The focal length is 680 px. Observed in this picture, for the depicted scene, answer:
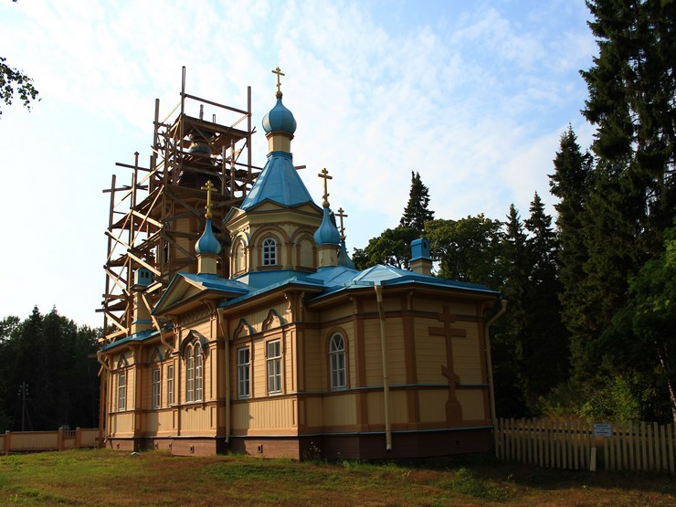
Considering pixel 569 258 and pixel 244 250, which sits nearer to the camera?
pixel 244 250

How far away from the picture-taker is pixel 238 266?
2177cm

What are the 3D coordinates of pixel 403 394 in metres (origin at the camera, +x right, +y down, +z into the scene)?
(1.49, 3.21, 15.49)

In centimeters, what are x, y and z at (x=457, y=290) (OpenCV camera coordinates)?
(290, 91, 1654)

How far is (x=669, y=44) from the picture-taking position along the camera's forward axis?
1914cm

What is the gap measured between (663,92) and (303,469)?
14.1 metres

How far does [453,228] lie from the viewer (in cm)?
3552

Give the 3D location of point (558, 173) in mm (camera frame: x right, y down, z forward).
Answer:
(10501, -3828, 32396)

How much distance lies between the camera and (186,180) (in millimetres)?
32217

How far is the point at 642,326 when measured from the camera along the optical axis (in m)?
16.0

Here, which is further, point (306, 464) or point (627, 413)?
point (627, 413)

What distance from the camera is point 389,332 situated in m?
15.9

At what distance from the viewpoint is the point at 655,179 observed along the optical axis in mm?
19013

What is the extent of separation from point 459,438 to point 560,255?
50.3ft

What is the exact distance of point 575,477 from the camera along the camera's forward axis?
13.4 metres

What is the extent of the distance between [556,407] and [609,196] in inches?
404

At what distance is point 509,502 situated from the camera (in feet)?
37.7

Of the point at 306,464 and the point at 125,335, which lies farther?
the point at 125,335

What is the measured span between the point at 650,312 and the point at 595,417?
8554 millimetres

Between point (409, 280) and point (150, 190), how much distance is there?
63.4 ft

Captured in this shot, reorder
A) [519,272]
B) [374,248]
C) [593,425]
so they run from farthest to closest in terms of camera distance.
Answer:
1. [374,248]
2. [519,272]
3. [593,425]

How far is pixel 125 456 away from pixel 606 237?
16837mm

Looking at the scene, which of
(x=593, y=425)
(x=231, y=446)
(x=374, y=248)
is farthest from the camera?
(x=374, y=248)
